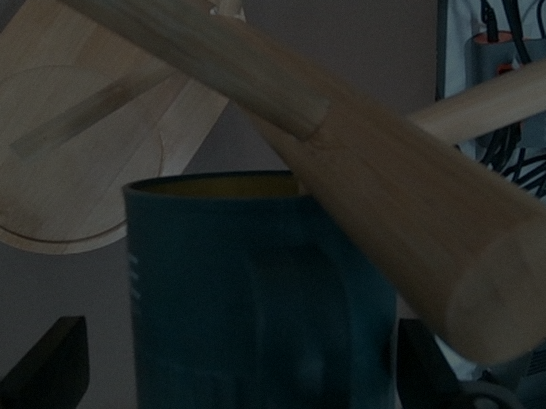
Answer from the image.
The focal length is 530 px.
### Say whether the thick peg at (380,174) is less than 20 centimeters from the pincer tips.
Yes.

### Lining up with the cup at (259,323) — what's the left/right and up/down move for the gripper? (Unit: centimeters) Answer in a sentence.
The alignment correction needed for the cup at (259,323) in the tool frame is 0.7 centimeters to the right and 3.0 centimeters up.

